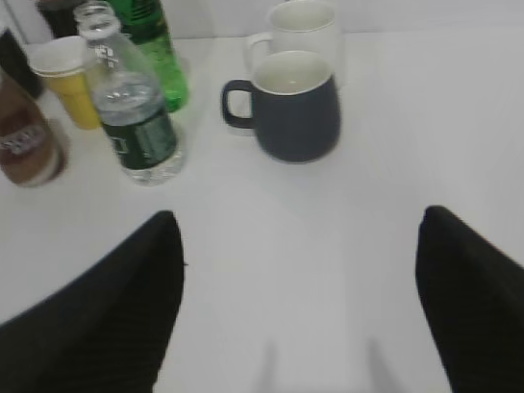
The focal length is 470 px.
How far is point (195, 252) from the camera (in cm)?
38.8
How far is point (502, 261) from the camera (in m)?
0.090
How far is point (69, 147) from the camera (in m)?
0.501
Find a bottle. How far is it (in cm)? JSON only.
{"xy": [127, 97], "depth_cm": 39.1}
